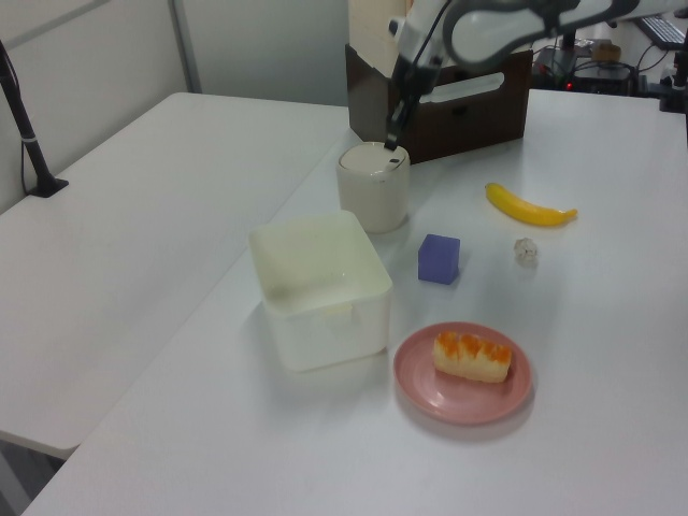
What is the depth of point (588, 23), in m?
0.866
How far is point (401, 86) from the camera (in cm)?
109.2
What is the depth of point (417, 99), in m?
1.142
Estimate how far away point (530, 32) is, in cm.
89.0
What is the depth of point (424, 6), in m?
1.002
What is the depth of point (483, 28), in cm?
89.8
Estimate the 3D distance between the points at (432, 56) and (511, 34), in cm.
17.1
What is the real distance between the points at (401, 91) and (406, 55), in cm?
6.4
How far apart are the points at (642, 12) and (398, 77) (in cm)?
37.9
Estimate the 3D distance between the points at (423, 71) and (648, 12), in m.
0.340
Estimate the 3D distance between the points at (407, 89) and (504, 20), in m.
0.233
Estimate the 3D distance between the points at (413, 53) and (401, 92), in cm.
7.4
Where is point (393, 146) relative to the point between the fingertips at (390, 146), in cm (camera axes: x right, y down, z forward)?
0.5, 0.2, -1.1
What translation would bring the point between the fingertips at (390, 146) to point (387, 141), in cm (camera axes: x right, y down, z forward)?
-0.7, -0.6, -2.0
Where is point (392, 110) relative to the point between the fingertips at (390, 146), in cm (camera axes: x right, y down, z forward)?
-0.1, -5.3, -6.3
